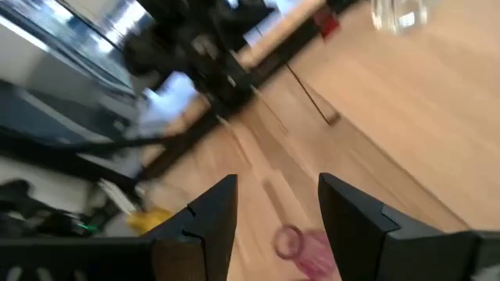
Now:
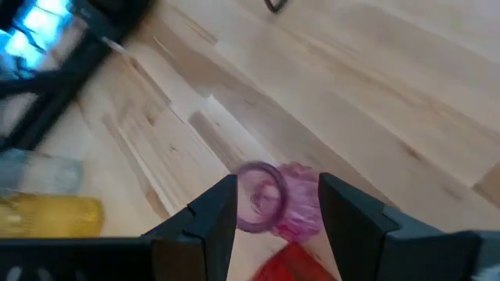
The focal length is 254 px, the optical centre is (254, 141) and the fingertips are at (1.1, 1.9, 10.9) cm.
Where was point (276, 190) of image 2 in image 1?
[299, 241]
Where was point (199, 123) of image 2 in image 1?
[268, 187]
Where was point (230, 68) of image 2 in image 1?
[295, 155]
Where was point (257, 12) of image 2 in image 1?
[318, 121]
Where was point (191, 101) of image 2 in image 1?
[265, 170]
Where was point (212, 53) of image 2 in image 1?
[285, 142]
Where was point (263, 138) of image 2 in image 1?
[307, 208]
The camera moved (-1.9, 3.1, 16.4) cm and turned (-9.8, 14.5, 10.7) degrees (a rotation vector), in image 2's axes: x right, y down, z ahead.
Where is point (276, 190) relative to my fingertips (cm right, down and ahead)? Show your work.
Match in image 1: (299, 241)
Lens distortion: small
With the camera's turn undone = (299, 241) rotated by (9.8, -14.5, -10.7) degrees = (247, 189)
Parallax in x = 247 - 276 = -29 px
Pixels from centre = 247 - 254 = -7 px
Depth = (focal length * move right - pixels from centre * move ahead) / parallax = (254 * (-1.9) - (-7) * 16.4) / (-29) = (-482.6 - (-114.8)) / (-29) = -367.8 / (-29) = 12.7 cm
Right of the camera = (x - centre x) * depth / focal length = (276 - 254) * 12.7 / 254 = 1.1 cm
Down from the camera = (y - centre y) * depth / focal length = (190 - 141) * 12.7 / 254 = 2.4 cm
Offset = (right, down, depth) - fingertips = (1.1, 2.4, 12.7) - (1.1, 1.9, 10.9) = (0.0, 0.5, 1.8) cm
Would closing now pinch that exact spot? maybe
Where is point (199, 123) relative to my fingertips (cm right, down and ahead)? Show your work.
Match in image 1: (268, 187)
Lens distortion: small
With the camera's turn undone = (268, 187) rotated by (9.8, -14.5, -10.7) degrees = (208, 146)
Parallax in y = 146 - 123 = 23 px
Pixels from centre = 146 - 141 = 5 px
Depth = (focal length * move down - pixels from centre * move ahead) / parallax = (254 * 3.1 - 5 * 16.4) / 23 = (787.4 - 82) / 23 = 705.4 / 23 = 30.7 cm
Right of the camera = (x - centre x) * depth / focal length = (199 - 254) * 30.7 / 254 = -6.6 cm
Down from the camera = (y - centre y) * depth / focal length = (123 - 141) * 30.7 / 254 = -2.2 cm
Offset = (right, down, depth) - fingertips = (-6.6, -2.2, 30.7) - (1.1, 1.9, 10.9) = (-7.7, -4.1, 19.8) cm
Would closing now pinch that exact spot? no
